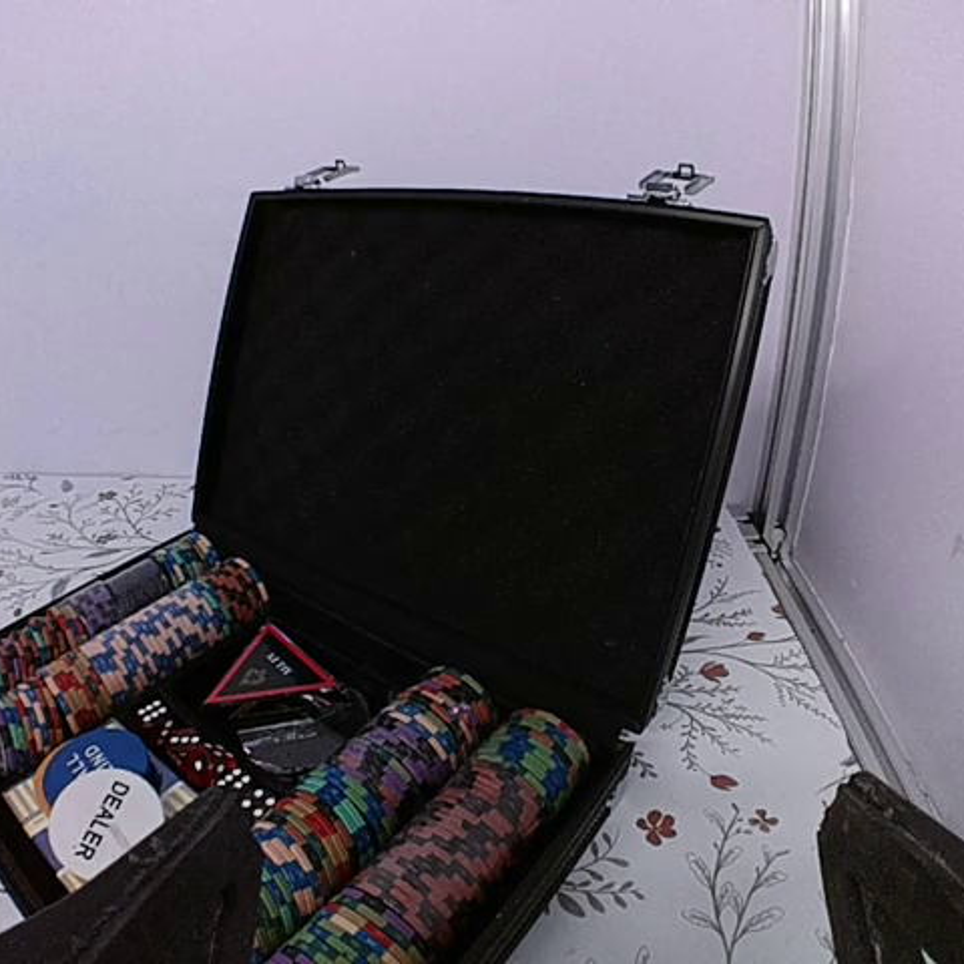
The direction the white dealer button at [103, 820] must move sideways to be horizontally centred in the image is right.
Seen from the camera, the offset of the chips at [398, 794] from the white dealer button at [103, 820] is 106mm to the right, 11mm up and 30mm forward.
